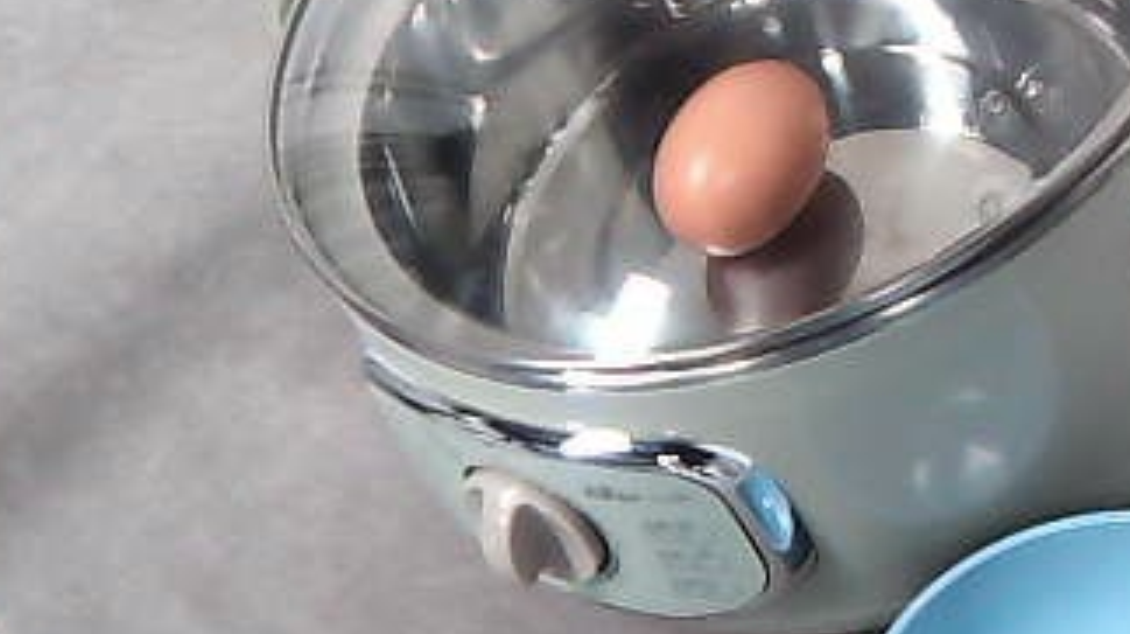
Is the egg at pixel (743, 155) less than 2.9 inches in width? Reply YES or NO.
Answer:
YES
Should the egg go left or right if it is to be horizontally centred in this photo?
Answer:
left
